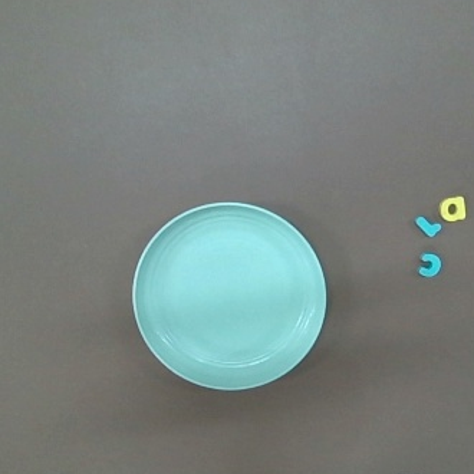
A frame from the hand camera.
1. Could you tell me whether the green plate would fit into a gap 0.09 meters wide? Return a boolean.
False
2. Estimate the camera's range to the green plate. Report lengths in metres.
It's roughly 0.592 meters from the lens.
